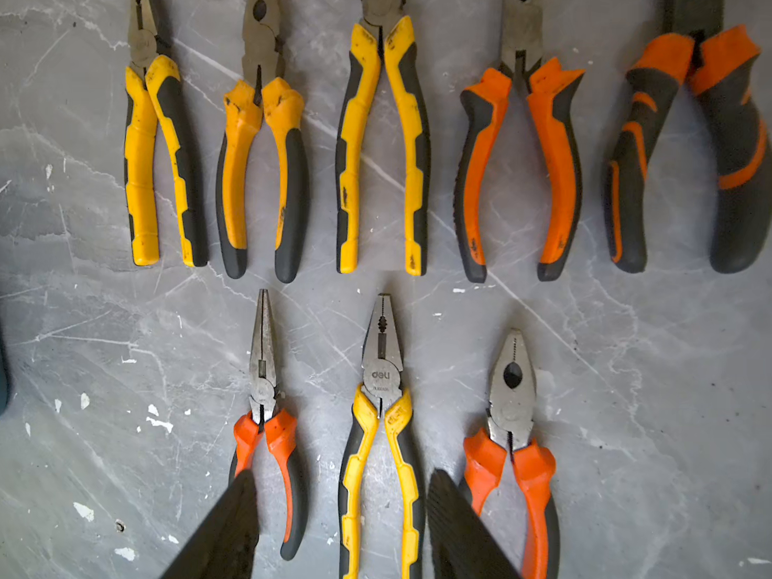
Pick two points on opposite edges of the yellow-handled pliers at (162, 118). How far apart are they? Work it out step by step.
Physical span ≈ 4.1 cm
Opposite edges: (126, 123), (187, 116)
Apparent span = √((187 − 126)² + (123 − 116)²) = 61 px
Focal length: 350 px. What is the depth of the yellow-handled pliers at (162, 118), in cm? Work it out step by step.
Distance from the camera = focal length × physical span ÷ apparent span = 350 × 4.1 ÷ 61 = 23.5 cm
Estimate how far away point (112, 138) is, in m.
0.253
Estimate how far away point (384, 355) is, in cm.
19.9
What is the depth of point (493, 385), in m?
0.183
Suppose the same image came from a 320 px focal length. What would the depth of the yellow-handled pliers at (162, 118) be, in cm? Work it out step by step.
Distance from the camera = focal length × physical span ÷ apparent span = 320 × 4.1 ÷ 61 = 21.5 cm
